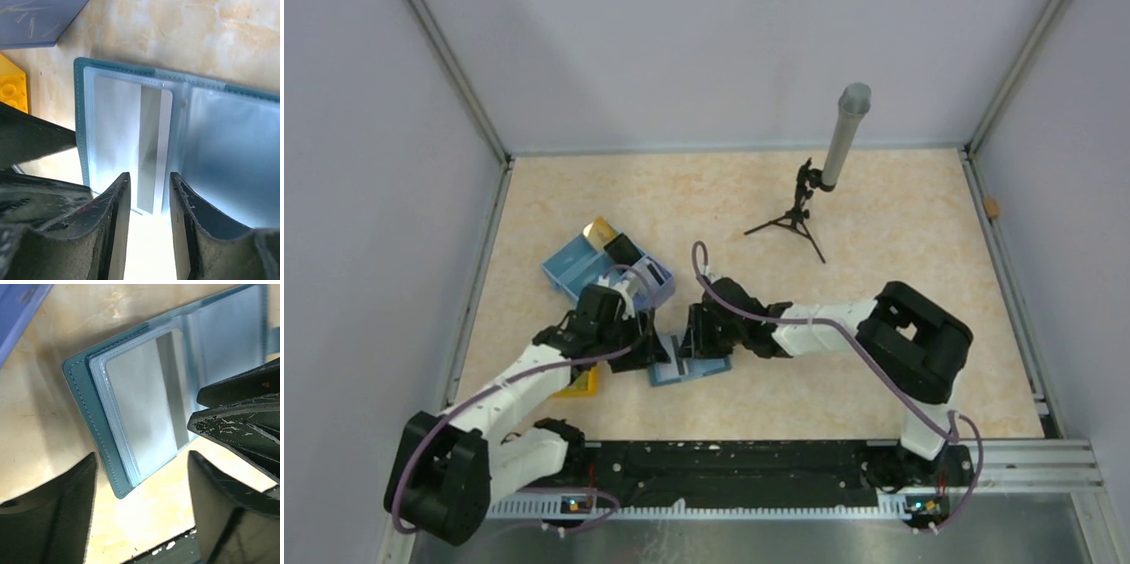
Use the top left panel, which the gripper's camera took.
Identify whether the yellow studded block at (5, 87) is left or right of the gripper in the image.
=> left
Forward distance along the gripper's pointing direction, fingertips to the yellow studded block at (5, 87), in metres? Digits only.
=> 0.105
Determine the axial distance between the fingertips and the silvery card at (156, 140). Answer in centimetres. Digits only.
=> 1.5
